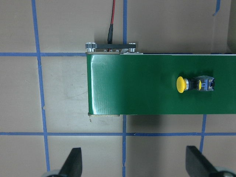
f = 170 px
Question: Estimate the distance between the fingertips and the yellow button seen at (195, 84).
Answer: 29.1 centimetres

